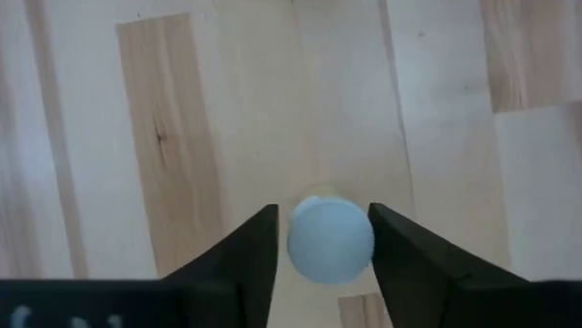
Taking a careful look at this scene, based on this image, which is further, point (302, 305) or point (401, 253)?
point (302, 305)

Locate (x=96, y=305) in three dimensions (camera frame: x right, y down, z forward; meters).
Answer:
(-0.023, 0.016, 0.037)

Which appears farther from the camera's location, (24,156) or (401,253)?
(24,156)

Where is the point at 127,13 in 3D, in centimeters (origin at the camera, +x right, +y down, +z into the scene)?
(-8.1, -7.4, 15.5)

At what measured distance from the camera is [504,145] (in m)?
0.15

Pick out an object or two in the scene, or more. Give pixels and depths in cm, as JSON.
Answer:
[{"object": "small bottle", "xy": [332, 239], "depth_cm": 9.2}]

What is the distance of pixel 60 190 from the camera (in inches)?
6.32

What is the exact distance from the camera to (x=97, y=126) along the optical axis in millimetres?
158

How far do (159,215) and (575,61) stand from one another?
214mm

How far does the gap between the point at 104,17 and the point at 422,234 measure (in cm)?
17.3

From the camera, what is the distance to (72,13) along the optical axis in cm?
15.7

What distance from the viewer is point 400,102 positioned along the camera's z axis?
15.1 centimetres

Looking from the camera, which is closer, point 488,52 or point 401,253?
point 401,253

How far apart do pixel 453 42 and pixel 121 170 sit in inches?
6.86

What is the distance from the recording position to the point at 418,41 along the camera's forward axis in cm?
14.9

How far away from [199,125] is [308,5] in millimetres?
78

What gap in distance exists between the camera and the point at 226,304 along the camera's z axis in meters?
0.05

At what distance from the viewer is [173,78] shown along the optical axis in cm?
15.6
